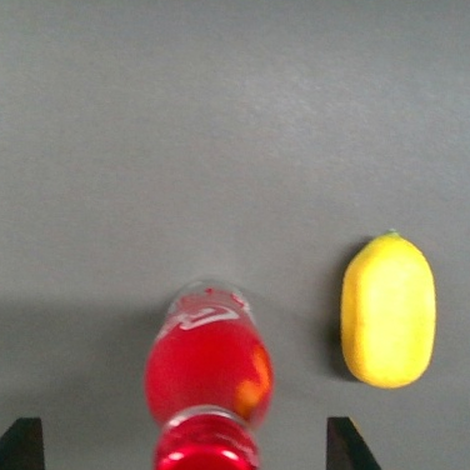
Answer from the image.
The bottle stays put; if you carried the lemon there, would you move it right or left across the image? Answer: Left.
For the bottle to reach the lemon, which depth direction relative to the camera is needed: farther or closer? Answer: Farther.
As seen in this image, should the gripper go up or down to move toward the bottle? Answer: Up.
